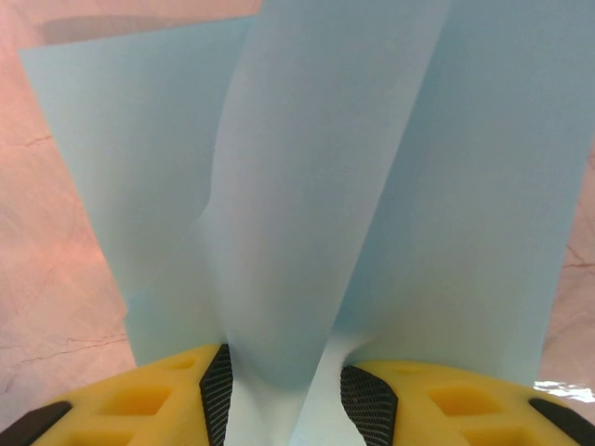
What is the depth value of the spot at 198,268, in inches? 3.0 in.
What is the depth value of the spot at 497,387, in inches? 2.6 in.
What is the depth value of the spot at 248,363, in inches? 3.4 in.
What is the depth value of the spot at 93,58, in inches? 2.1 in.
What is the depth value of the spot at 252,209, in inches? 2.7 in.
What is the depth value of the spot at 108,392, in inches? 2.6 in.
